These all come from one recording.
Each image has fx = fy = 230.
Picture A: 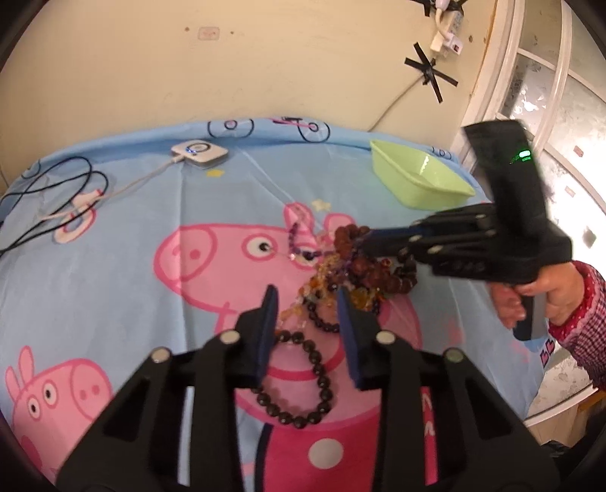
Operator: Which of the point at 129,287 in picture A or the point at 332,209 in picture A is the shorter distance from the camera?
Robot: The point at 129,287 in picture A.
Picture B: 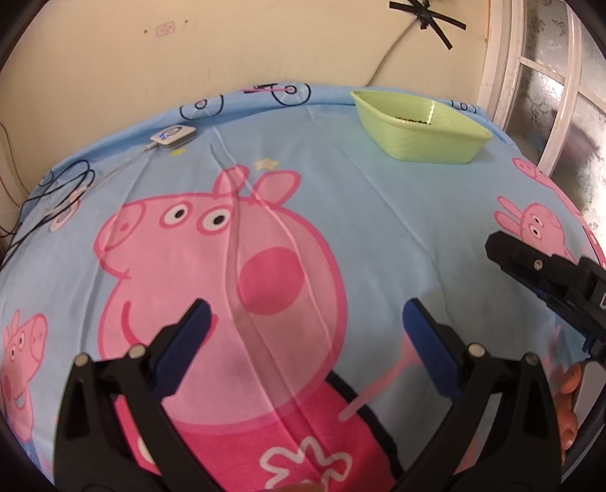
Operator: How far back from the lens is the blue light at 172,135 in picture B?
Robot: 30.1 cm.
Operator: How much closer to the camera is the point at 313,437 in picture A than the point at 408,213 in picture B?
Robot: 7.2 cm.
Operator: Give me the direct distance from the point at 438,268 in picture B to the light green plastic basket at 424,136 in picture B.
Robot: 15.3 cm.
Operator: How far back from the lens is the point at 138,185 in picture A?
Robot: 25.2 cm.
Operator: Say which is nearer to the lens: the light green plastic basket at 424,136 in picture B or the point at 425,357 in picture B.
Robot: The point at 425,357 in picture B.
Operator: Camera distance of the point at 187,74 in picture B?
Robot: 29.6 cm.
